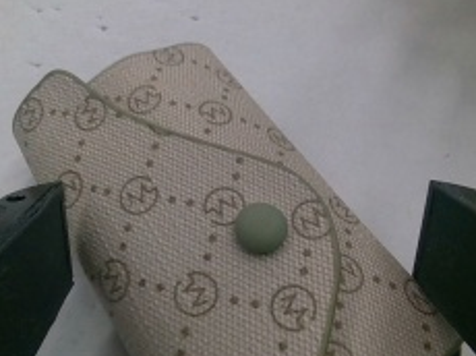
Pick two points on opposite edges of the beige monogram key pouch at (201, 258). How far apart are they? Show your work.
Physical size ≈ 5.6 cm
Edge pixels: (116, 325), (313, 171)
Size in pixels = √((313 - 116)² + (325 - 171)²) = 250 px
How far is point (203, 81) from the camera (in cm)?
11.8
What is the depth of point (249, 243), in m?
0.085
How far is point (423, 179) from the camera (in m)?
0.132
